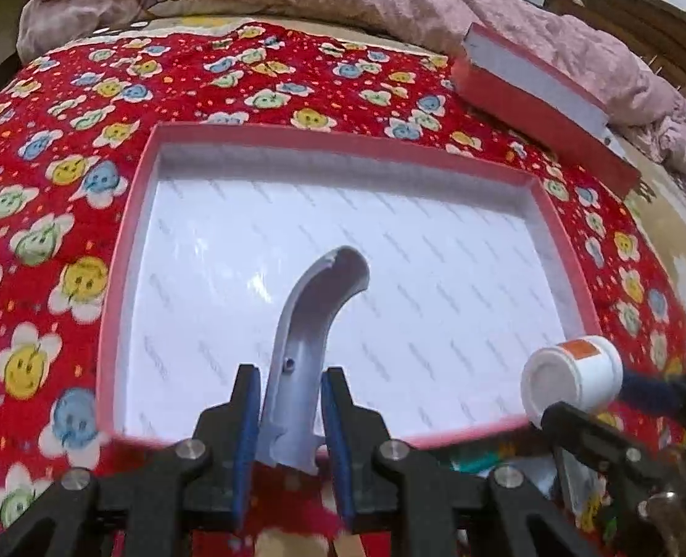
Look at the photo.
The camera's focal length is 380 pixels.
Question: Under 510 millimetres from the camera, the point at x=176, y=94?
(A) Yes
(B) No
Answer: A

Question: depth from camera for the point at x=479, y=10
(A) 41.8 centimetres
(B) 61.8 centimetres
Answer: B

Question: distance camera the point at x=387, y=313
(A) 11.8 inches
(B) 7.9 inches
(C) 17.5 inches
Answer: B

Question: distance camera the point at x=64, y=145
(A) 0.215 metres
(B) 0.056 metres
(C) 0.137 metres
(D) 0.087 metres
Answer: A

